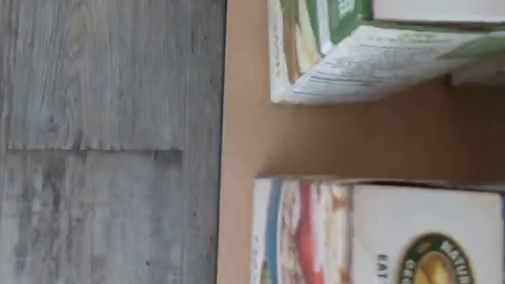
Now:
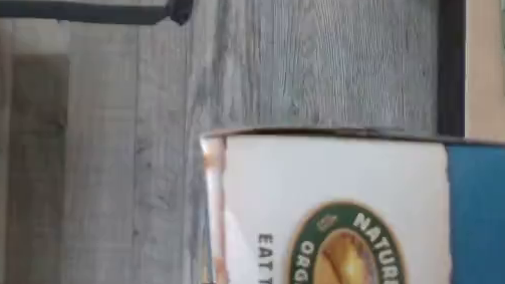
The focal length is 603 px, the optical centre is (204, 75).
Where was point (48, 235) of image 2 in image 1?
out of view
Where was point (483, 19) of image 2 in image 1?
[245, 5]
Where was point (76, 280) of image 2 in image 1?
out of view
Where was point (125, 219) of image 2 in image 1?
out of view
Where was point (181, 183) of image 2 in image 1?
out of view
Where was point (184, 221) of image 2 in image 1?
out of view
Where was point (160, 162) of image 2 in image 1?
out of view
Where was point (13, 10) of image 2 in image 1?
out of view
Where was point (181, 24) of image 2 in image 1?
out of view
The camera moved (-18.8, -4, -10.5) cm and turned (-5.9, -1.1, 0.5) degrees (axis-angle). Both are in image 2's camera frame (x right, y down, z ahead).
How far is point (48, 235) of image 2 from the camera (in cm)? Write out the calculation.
Match in image 1: out of view, so can't triangulate
Depth ≈ 56.7 cm
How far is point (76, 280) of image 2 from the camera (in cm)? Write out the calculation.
Match in image 1: out of view, so can't triangulate
Depth ≈ 56.2 cm
